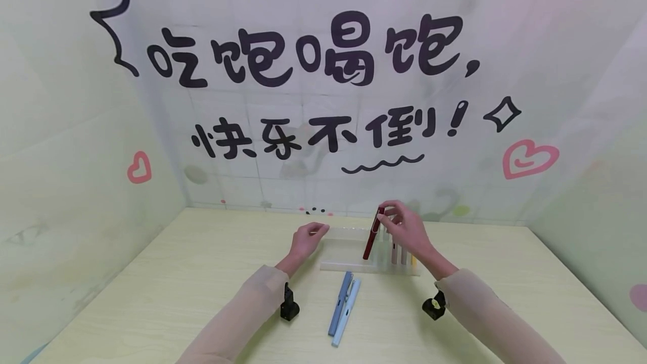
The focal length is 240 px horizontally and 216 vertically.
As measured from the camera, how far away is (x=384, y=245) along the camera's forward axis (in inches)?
21.63

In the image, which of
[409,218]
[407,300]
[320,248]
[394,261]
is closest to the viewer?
[409,218]

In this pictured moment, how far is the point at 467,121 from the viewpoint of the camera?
0.530 metres

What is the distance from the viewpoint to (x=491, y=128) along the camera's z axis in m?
0.533

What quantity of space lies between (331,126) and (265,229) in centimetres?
33.9

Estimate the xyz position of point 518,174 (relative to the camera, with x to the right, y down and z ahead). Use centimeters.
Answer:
(46.4, -1.6, 60.1)

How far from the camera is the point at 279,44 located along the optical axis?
0.445 m

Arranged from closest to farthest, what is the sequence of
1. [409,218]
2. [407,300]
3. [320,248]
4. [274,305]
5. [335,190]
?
[274,305] → [409,218] → [407,300] → [320,248] → [335,190]

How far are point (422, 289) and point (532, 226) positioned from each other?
1.370ft

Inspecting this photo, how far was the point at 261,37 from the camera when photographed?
1.444 feet

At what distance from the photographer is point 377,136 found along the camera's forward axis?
55.4cm

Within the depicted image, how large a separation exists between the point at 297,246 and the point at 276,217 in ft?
0.723

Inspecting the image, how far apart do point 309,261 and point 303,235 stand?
0.093m

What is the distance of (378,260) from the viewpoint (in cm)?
54.3

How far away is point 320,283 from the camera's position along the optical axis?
0.508m

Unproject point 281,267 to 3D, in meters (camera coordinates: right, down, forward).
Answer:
(-0.093, 0.177, 0.444)

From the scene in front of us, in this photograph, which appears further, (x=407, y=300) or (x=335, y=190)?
(x=335, y=190)

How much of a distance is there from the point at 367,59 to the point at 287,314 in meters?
0.534

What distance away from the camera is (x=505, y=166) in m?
0.589

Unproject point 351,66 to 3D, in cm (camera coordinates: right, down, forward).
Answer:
(3.6, -24.3, 46.6)

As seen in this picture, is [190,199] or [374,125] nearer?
[374,125]

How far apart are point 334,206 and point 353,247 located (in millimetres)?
155

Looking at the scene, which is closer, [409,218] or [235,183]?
[409,218]
